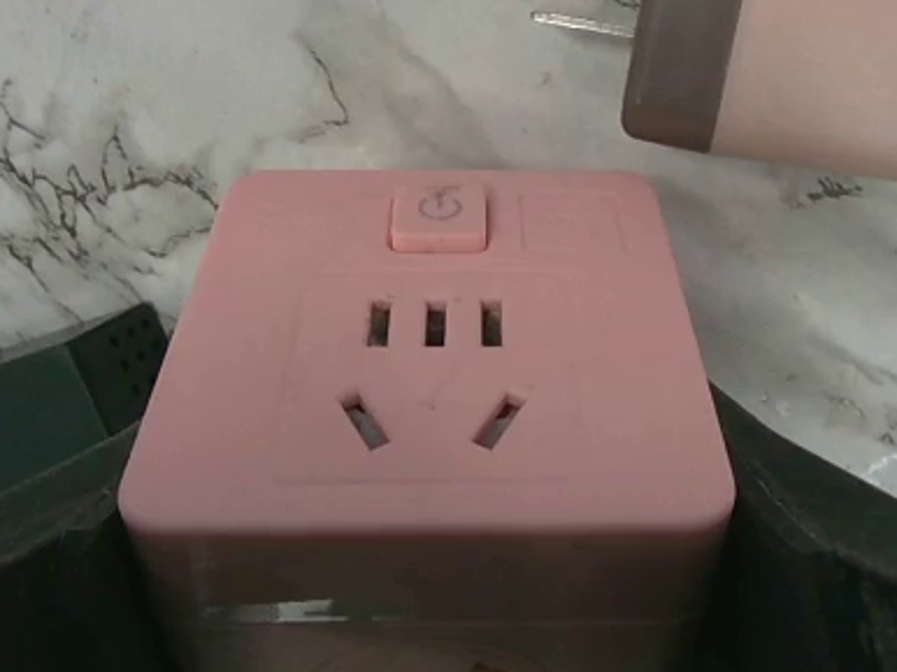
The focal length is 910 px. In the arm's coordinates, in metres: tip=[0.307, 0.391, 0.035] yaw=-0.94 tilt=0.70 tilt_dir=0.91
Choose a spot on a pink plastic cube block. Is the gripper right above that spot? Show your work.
Pink plastic cube block: pixel (428, 494)
Where the gripper would land: (492, 343)
Gap right in the picture: about 0.015 m, after correcting for the viewing angle (in raw pixels, the point is left of the landing spot)
Gap up in the picture: about 0.012 m, after correcting for the viewing angle (in raw pixels, the point is below the landing spot)
Picture right, in the arm's axes = (cos(yaw), sin(yaw)) = (cos(-0.94), sin(-0.94)) = (0.590, -0.808)
Picture up, in the arm's axes = (-sin(yaw), cos(yaw)) = (0.808, 0.590)
Move = gap right * picture right + gap up * picture up = 0.015 * (0.590, -0.808) + 0.012 * (0.808, 0.590) = (0.019, -0.005) m
Goal = tip + move = (0.307, 0.391) + (0.019, -0.005) = (0.326, 0.386) m
Length of the move = sqrt(0.019^2 + (-0.005)^2) = 0.01965 m
Lined up (within 0.02 m)? 0.01965 < 0.02, so yes
